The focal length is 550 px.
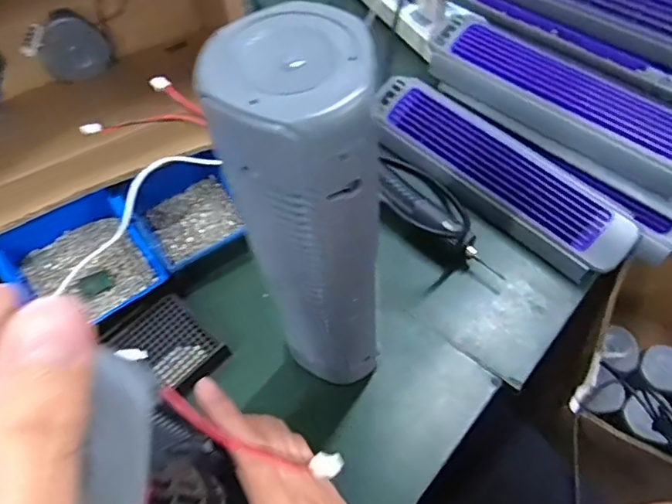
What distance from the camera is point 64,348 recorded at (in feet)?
0.455

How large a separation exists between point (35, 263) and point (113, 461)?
45.1cm

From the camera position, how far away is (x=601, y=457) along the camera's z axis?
2.269 feet

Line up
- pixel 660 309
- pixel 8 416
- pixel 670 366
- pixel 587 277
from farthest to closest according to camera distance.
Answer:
pixel 660 309 > pixel 670 366 > pixel 587 277 > pixel 8 416

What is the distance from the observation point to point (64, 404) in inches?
5.31

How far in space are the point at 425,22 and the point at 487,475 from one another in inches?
21.63

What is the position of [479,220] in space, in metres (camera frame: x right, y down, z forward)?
(0.147, -0.032, 0.567)

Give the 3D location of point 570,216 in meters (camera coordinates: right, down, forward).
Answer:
(0.225, -0.034, 0.529)

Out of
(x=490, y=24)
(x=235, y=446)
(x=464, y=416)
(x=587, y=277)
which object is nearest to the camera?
(x=235, y=446)

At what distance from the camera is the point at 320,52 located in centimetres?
24.2

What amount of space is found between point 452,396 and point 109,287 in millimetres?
334

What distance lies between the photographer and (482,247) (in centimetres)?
55.6

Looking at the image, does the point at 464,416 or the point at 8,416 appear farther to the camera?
the point at 464,416

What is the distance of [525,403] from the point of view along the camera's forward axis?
0.720m

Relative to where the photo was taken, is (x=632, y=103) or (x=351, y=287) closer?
(x=351, y=287)

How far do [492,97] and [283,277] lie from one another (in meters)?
0.364

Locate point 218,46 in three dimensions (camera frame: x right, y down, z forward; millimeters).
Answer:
(-52, -91, 245)

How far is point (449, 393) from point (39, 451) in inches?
15.81

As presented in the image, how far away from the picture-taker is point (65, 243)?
1.786 ft

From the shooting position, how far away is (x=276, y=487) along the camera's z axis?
315mm

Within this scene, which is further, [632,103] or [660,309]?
[660,309]

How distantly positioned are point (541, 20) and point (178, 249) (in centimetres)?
44.8

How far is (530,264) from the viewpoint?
1.777ft
